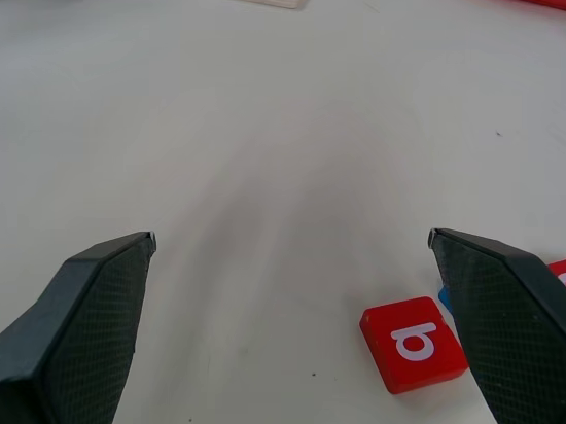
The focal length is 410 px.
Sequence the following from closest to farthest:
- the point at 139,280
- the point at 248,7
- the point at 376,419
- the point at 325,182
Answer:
the point at 139,280, the point at 376,419, the point at 325,182, the point at 248,7

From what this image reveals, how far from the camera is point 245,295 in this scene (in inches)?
6.88

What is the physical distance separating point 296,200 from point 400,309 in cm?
8.2

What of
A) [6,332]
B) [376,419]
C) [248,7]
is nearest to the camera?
[6,332]

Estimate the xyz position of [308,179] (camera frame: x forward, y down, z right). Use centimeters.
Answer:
(23.4, -1.8, 1.4)

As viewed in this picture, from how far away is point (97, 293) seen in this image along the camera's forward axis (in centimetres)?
6.9

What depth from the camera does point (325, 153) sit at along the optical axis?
25.3 cm

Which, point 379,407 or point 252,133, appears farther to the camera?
point 252,133

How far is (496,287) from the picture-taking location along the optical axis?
7.6 centimetres

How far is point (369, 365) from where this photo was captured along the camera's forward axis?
15.4 centimetres

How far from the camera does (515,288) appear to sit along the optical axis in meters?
0.07

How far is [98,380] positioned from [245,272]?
0.381 ft

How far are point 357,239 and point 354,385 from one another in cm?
7.4

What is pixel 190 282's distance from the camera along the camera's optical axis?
178 mm

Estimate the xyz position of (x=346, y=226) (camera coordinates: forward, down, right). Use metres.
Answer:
(0.208, 0.008, 0.032)

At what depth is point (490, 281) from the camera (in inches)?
3.08

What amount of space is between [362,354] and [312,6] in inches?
15.11

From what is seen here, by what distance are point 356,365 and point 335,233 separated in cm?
6.9

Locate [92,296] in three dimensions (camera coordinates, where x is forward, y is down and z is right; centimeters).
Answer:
(6.7, 1.4, -3.2)

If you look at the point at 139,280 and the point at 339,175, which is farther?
the point at 339,175

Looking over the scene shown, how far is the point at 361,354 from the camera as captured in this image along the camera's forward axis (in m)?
0.16

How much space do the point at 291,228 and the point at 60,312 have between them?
14.8 cm

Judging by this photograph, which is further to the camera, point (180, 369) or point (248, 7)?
point (248, 7)
